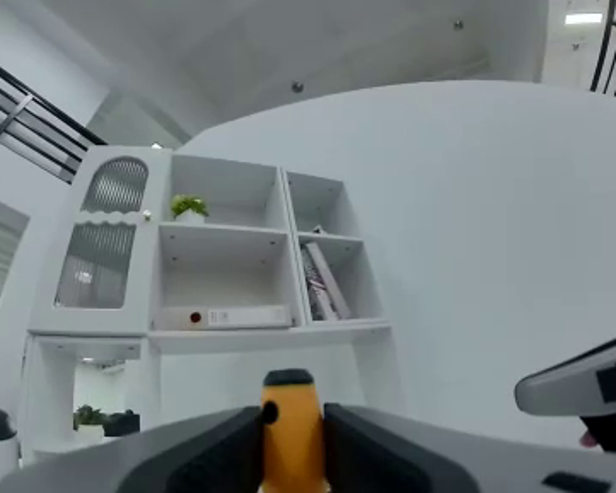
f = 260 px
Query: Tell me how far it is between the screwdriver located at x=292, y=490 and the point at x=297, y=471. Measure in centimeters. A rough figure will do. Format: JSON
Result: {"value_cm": 1}
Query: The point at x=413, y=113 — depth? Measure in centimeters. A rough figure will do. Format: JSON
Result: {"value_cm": 139}
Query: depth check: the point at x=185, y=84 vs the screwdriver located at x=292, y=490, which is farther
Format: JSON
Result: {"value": "point at x=185, y=84"}
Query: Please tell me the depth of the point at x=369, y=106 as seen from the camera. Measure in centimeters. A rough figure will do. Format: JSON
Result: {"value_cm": 157}
